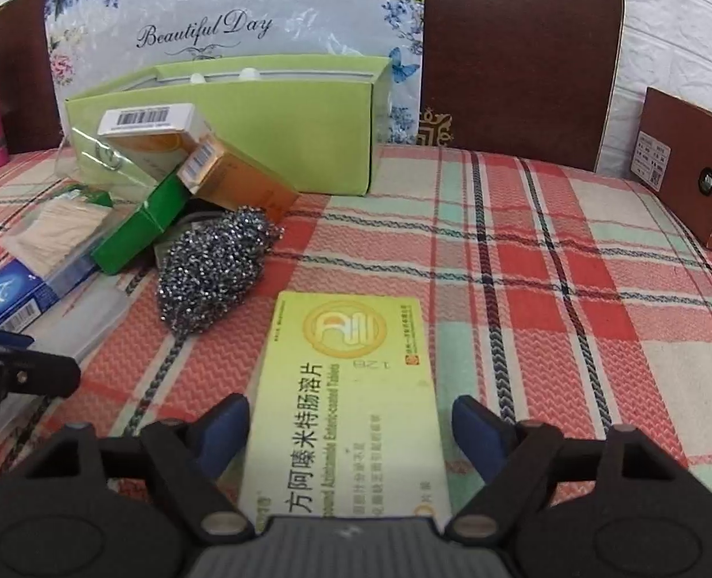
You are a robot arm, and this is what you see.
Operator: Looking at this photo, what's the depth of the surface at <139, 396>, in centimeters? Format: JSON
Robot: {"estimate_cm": 16.3}
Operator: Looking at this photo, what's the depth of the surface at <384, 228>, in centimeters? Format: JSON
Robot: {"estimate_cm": 28.1}
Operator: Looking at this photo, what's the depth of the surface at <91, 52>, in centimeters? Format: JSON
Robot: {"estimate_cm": 39.3}
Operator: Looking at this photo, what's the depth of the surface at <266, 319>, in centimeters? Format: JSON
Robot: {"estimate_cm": 20.6}
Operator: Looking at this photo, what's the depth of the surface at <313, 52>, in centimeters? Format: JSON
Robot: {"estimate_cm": 38.6}
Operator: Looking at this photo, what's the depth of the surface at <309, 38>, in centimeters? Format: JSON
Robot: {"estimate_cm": 37.7}
